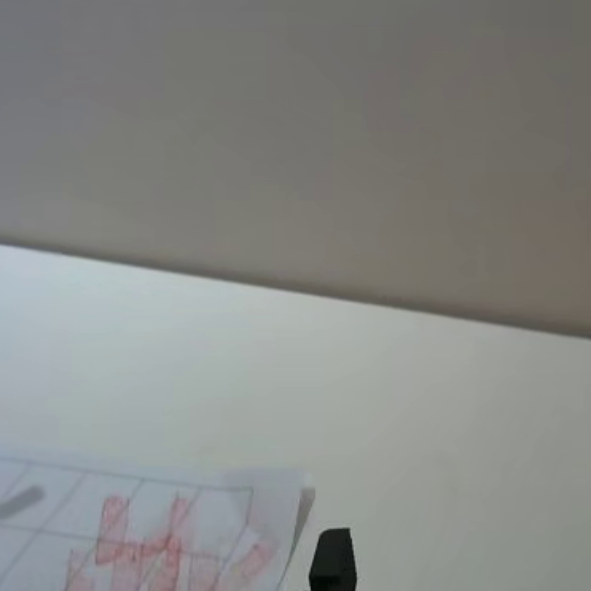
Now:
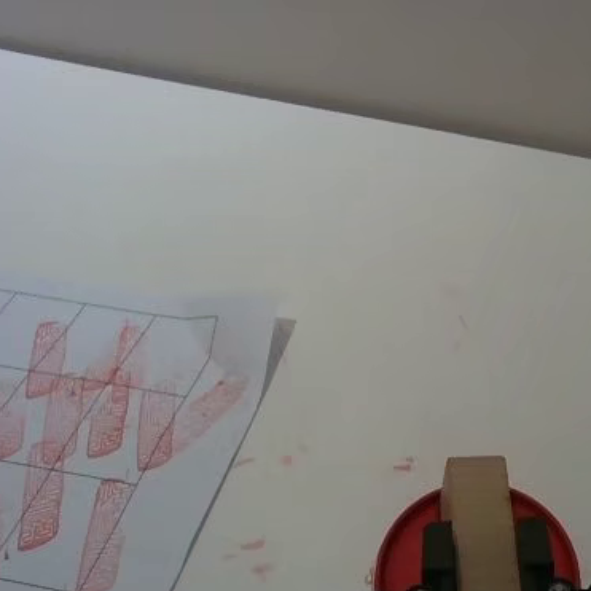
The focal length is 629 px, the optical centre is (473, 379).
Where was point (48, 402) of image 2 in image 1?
[113, 567]
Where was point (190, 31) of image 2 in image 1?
[230, 241]
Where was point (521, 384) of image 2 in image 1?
[505, 540]
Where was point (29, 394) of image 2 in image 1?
[98, 561]
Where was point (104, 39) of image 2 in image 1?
[160, 248]
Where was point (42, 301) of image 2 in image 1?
[108, 479]
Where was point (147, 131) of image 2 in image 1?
[194, 326]
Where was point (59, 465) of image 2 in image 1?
out of view
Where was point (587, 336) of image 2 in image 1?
[559, 496]
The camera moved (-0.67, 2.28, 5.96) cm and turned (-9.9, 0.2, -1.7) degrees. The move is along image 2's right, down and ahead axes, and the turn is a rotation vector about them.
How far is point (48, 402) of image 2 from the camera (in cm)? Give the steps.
Match in image 1: (113, 567)
Lens distortion: small
With the camera's turn undone = (113, 567) rotated by (9.9, -0.2, 1.7) degrees = (119, 443)
Disparity in x = 119 - 48 = 71 px
Pixels from centre = 119 - 473 = -354 px
Depth = (focal length * move right - pixels from centre * move ahead) / disparity = (629 * (-0.67) - (-354) * 5.96) / 71 = (-421.43 - (-2109.84)) / 71 = 1688.41 / 71 = 23.8 cm
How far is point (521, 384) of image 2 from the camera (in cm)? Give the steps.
Match in image 1: (505, 540)
Lens distortion: small
With the camera's turn undone = (505, 540) rotated by (9.9, -0.2, 1.7) degrees = (499, 429)
Disparity in y = 429 - 384 = 45 px
Pixels from centre = 429 - 379 = 50 px
Depth = (focal length * move down - pixels from centre * move ahead) / disparity = (629 * 2.28 - 50 * 5.96) / 45 = (1434.12 - 298) / 45 = 1136.12 / 45 = 25.2 cm
